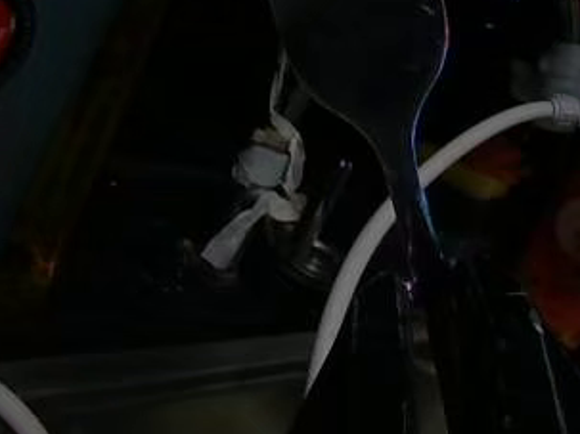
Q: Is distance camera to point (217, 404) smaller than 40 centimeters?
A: No
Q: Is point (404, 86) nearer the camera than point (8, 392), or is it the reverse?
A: point (404, 86)
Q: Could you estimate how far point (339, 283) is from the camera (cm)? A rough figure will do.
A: 40
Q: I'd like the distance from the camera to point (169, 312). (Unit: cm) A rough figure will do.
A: 50
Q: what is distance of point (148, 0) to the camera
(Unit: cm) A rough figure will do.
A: 37
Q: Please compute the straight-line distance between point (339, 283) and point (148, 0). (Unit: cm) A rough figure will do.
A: 17
